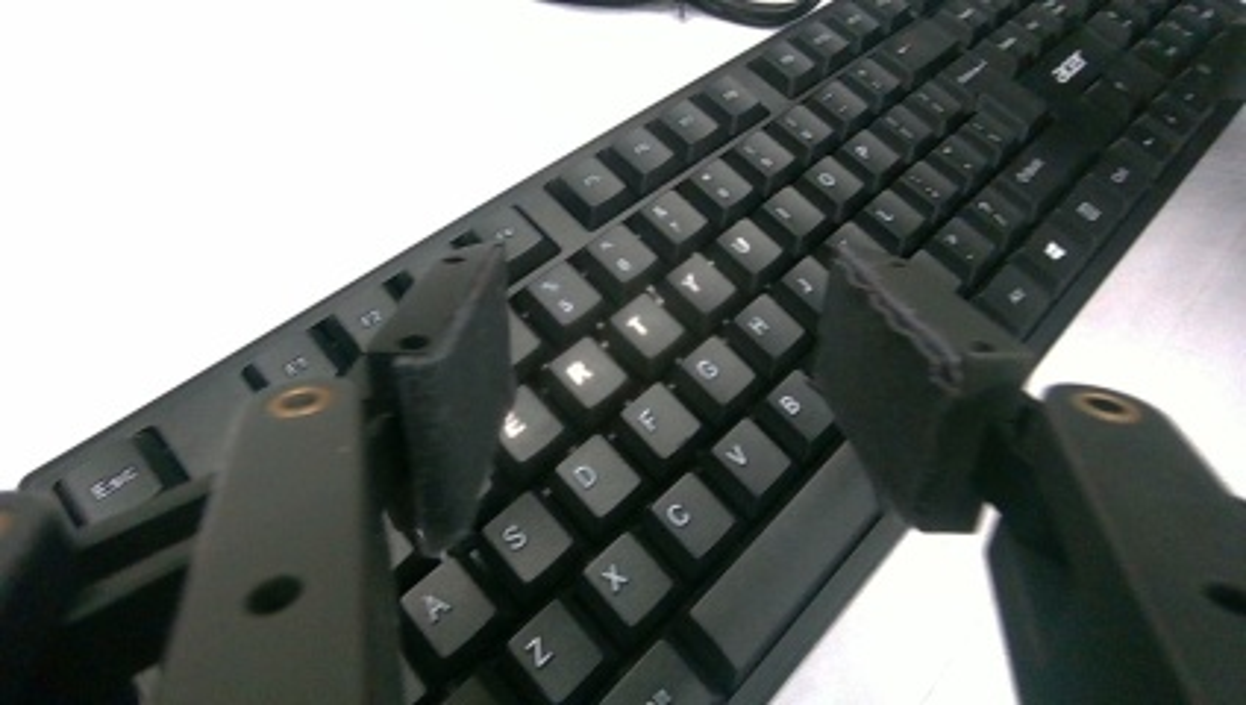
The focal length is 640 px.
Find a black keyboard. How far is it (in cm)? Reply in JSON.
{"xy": [974, 136], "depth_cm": 20.0}
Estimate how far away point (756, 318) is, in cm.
15.6
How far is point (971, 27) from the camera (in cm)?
22.6
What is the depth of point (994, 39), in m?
0.225
